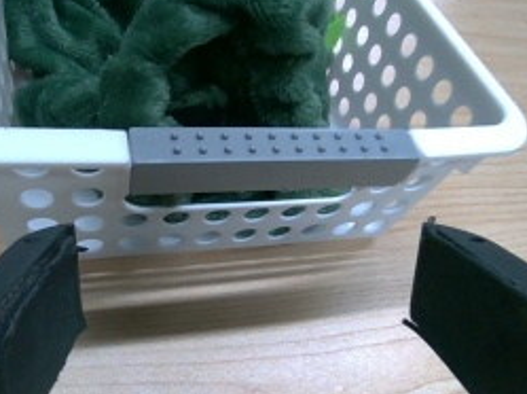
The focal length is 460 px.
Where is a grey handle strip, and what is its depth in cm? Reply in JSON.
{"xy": [187, 159], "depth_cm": 10.9}
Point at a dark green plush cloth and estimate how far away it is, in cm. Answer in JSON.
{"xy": [151, 47], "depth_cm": 13.1}
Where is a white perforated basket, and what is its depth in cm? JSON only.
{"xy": [415, 87], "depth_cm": 18.0}
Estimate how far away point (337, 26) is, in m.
0.22
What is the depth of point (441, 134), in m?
0.13
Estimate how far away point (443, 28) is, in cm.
16.8
